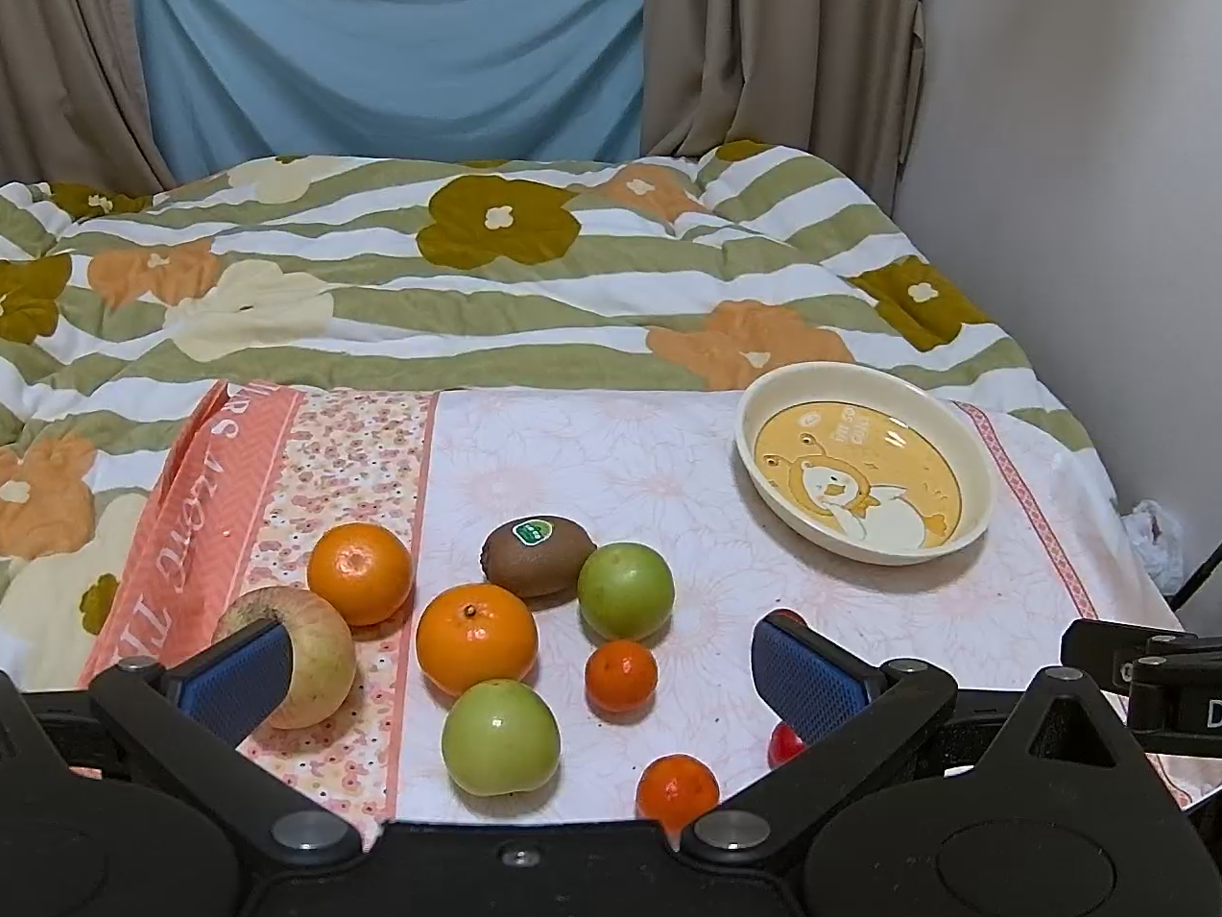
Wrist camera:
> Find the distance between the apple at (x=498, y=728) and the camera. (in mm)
300 mm.
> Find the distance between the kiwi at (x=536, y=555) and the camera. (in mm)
390 mm.
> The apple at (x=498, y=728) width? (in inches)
2.1 in.
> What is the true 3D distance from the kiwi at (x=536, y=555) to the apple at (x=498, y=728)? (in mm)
113 mm.
